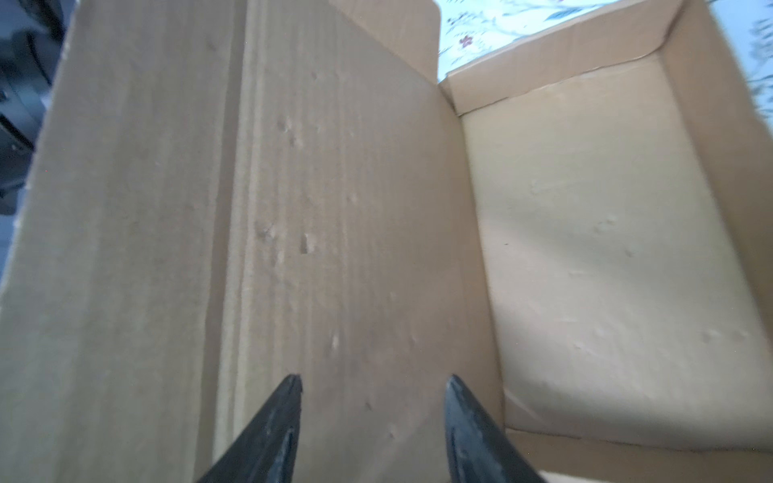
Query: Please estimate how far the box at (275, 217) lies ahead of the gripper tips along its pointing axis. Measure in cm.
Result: That'd be 4.9cm.
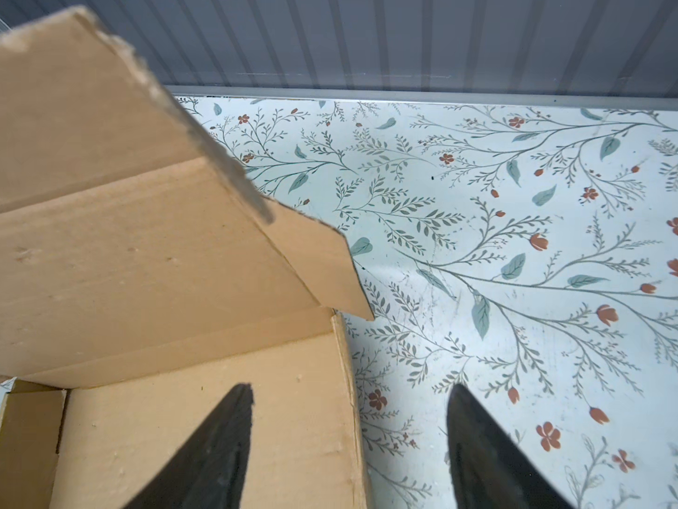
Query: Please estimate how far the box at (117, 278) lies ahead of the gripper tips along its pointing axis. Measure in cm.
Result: That'd be 7.5cm.
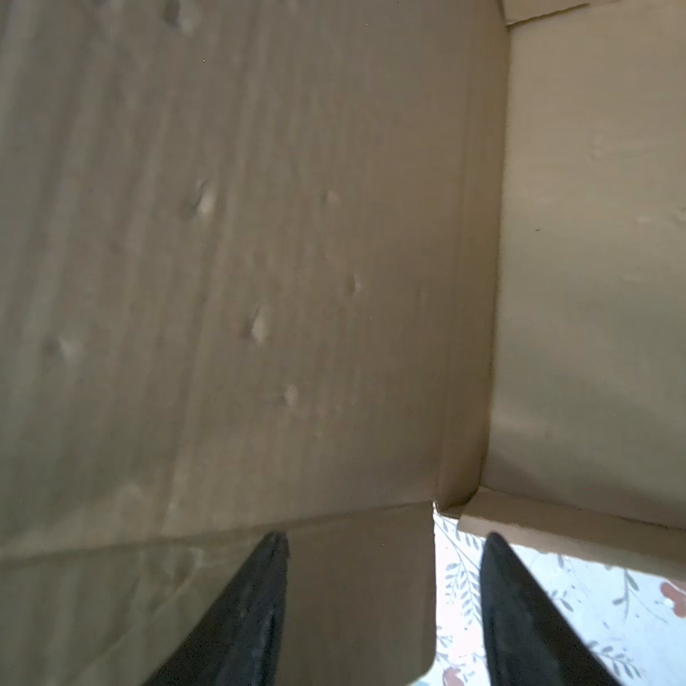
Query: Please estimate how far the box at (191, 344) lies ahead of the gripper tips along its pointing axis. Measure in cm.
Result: That'd be 1.5cm.
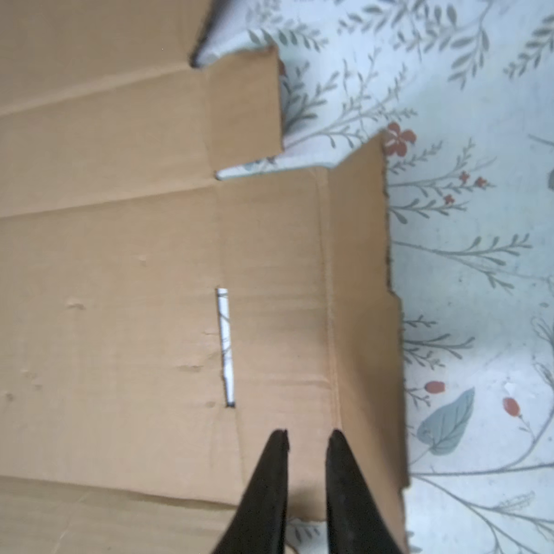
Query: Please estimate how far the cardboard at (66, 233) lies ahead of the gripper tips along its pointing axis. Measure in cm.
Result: That'd be 10.5cm.
